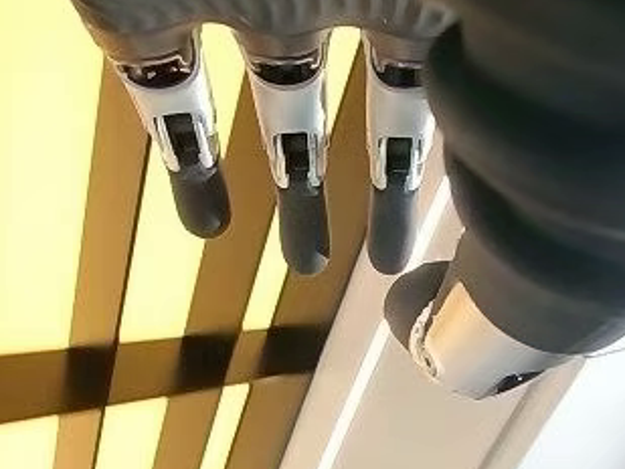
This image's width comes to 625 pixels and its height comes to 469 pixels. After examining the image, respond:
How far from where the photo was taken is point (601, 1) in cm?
5.2

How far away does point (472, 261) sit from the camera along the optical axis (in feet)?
0.28

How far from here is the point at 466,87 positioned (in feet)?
0.22

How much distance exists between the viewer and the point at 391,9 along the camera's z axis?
0.278 feet

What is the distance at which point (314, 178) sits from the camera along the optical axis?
0.17 metres

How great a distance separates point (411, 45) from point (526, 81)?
0.143ft

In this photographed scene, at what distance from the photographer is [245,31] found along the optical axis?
107 millimetres

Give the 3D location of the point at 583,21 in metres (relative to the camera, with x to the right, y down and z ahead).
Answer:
(0.021, -0.016, 0.053)

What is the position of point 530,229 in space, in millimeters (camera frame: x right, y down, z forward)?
(24, 0, 70)

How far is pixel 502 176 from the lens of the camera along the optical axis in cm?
6.7

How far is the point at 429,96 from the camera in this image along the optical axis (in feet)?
0.24

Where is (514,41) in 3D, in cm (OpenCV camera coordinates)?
(1.7, -1.6, 5.7)

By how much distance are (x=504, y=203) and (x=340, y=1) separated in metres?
0.04

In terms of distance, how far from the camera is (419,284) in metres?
0.13
